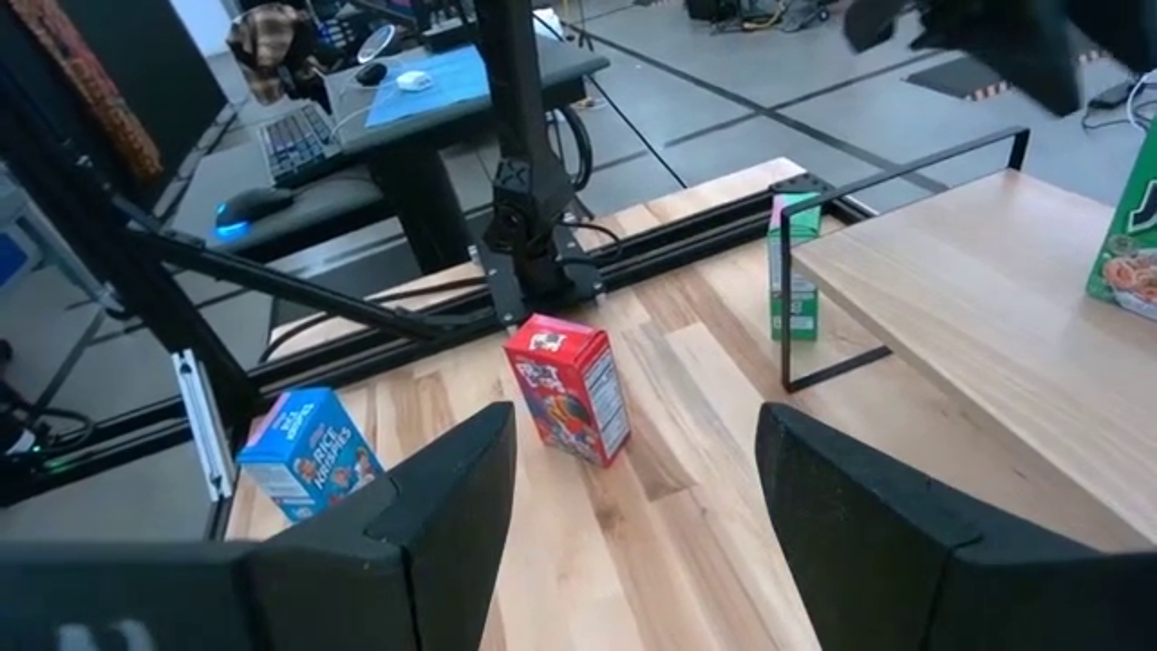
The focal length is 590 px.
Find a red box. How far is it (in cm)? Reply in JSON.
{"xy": [555, 349], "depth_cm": 44.4}
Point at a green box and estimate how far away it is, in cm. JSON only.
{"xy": [1123, 279], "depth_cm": 31.9}
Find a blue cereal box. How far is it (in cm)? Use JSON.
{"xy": [308, 458], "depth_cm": 44.0}
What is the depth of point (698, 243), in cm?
72.4
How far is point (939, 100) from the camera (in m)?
3.00
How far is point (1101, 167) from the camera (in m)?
2.31
